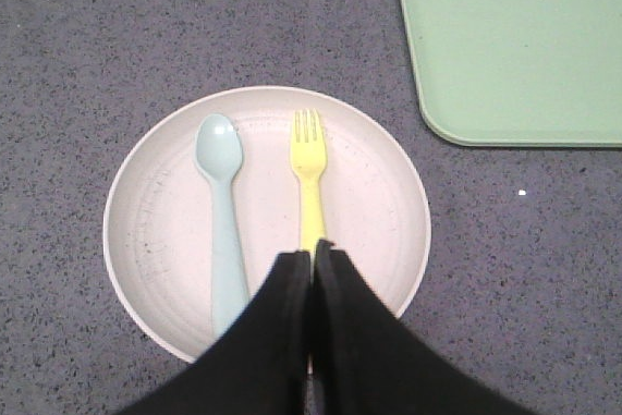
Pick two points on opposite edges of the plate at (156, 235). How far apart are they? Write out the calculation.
Physical size ~ 19.8 cm
Edges: (105, 249), (419, 179)
Apparent size = sqrt((419 - 105)**2 + (249 - 179)**2) = 322 px
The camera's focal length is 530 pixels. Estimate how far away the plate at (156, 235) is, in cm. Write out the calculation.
Depth = focal length * physical size / apparent size = 530 * 19.8 / 322 = 32.6 cm
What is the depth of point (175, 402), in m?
0.063
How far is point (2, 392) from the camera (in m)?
0.288
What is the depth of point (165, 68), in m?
0.421
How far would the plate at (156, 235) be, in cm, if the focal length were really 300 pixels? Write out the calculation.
Depth = focal length * physical size / apparent size = 300 * 19.8 / 322 = 18.4 cm
